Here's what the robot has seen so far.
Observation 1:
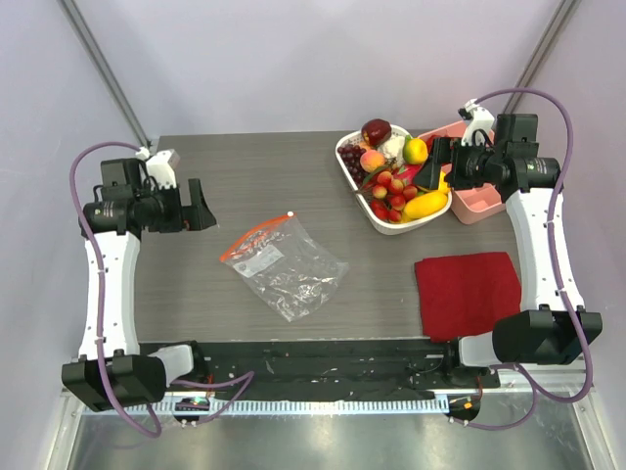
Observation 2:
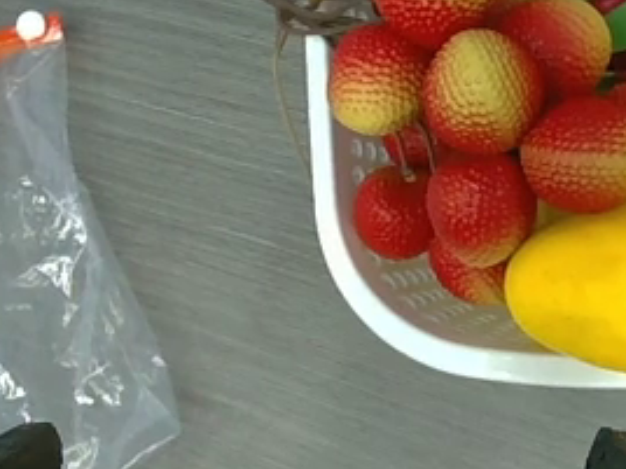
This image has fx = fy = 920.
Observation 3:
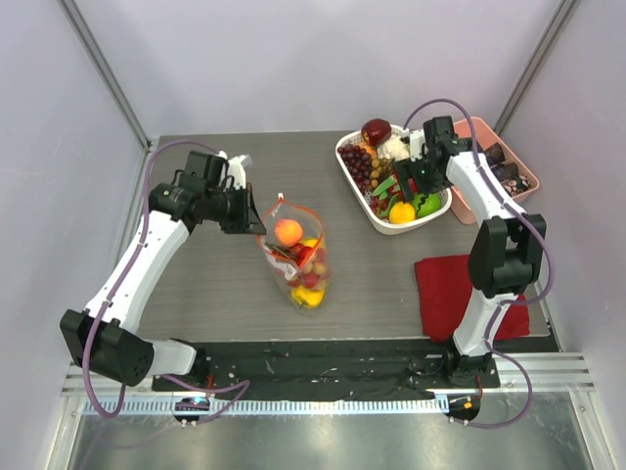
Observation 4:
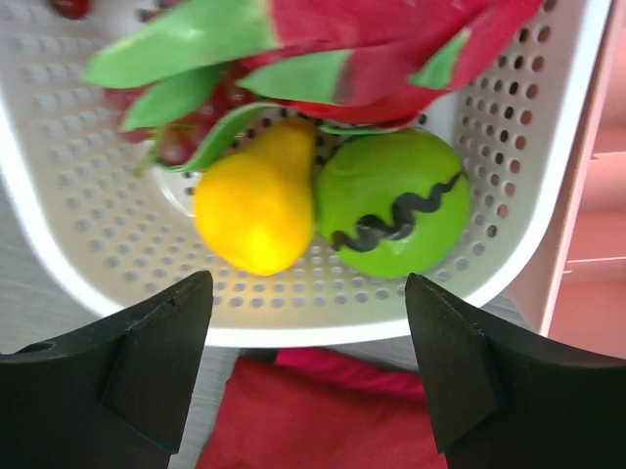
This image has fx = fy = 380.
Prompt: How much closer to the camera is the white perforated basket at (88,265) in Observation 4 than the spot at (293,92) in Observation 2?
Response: 29cm

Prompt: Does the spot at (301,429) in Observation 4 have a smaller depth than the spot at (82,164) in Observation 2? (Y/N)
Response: Y

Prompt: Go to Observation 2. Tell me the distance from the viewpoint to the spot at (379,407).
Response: 43cm

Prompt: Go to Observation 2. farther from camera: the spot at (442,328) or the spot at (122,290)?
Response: the spot at (122,290)

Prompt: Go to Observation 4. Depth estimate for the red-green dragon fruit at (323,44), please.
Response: 14cm

